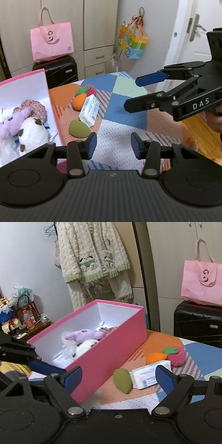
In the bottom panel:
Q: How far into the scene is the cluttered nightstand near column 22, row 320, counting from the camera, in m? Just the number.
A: 1.176
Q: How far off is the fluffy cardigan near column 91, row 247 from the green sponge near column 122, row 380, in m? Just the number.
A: 0.996
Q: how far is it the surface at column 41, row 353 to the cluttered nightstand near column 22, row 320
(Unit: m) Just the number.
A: 0.993
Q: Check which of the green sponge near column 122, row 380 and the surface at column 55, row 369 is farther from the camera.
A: green sponge near column 122, row 380
